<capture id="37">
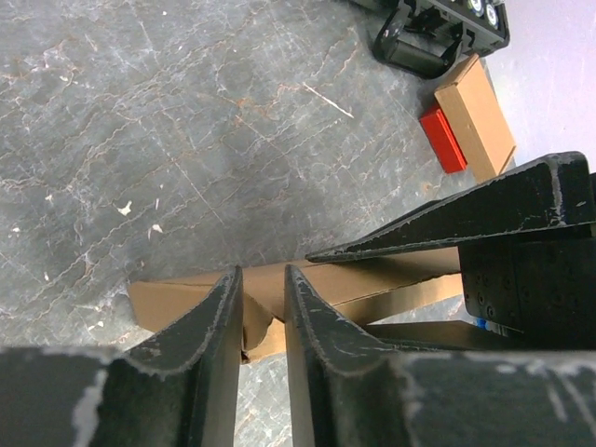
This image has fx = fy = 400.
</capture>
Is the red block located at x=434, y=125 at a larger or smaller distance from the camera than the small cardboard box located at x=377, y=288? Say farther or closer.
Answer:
farther
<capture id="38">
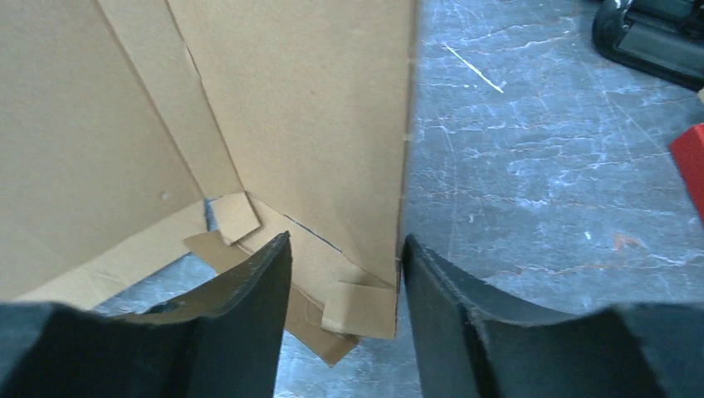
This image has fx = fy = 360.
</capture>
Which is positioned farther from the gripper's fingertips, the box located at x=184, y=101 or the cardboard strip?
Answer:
the cardboard strip
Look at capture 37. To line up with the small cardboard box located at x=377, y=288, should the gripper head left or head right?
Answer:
right
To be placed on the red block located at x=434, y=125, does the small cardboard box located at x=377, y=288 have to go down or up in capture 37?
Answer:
up
